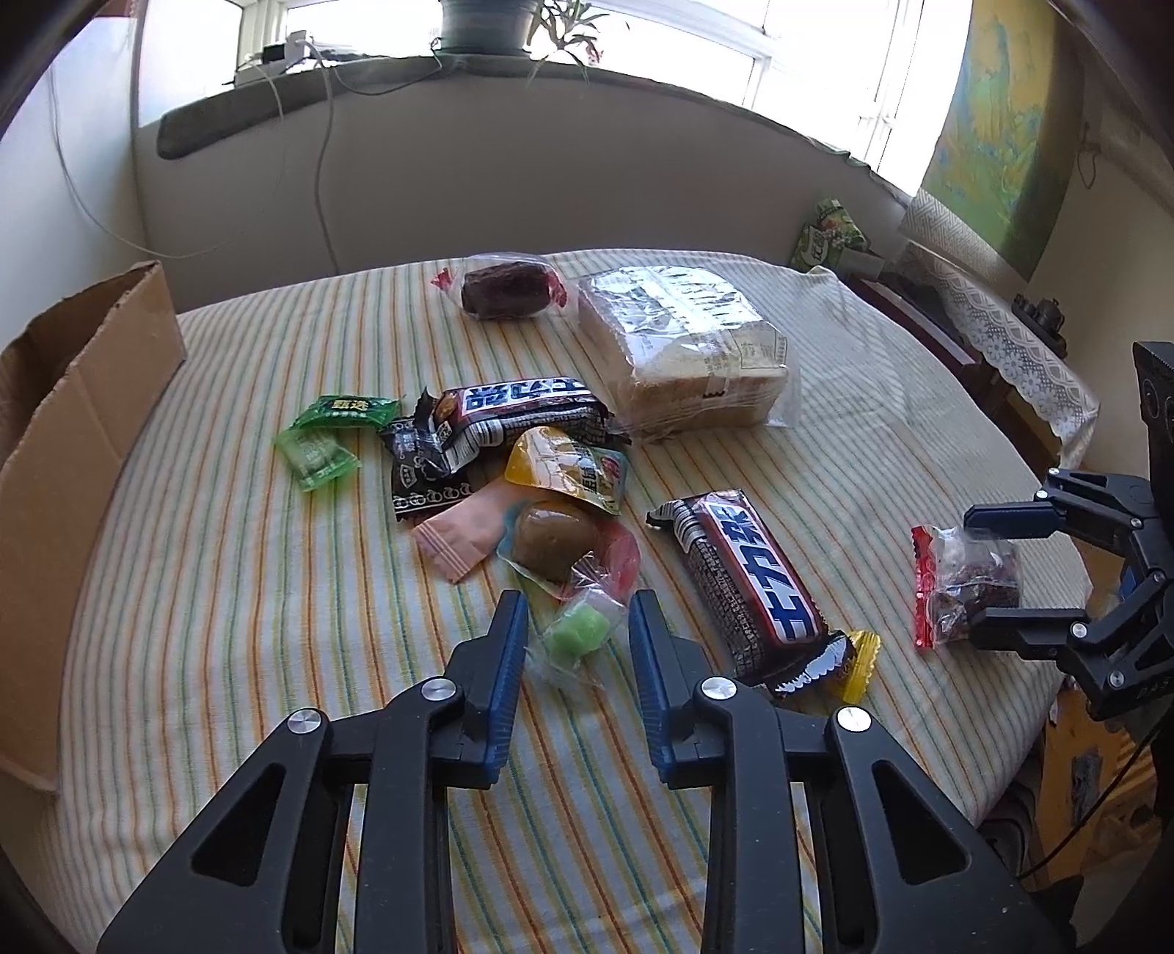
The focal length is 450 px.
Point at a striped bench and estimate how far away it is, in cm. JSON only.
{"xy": [221, 588], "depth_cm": 11.1}
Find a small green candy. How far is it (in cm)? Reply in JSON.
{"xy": [580, 635], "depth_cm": 11.2}
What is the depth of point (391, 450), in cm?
15.3
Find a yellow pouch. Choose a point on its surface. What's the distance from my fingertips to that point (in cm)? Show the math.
Where the fingertips would meet: at (577, 605), depth ≈ 13.1 cm
Yellow pouch: at (566, 467), depth ≈ 14.5 cm
Ahead = object depth - fingertip depth = 14.5 - 13.1 = 1.4 cm
Right of the fingertips ≈ -0.4 cm
Down from the fingertips ≈ -4.1 cm
Distance = √(ahead² + right² + down²) = √(1.4² + (-0.4)² + (-4.1)²) = 4.4 cm
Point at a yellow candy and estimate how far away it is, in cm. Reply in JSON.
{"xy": [863, 661], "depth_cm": 11.7}
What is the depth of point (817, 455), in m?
0.198
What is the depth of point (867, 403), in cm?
23.9
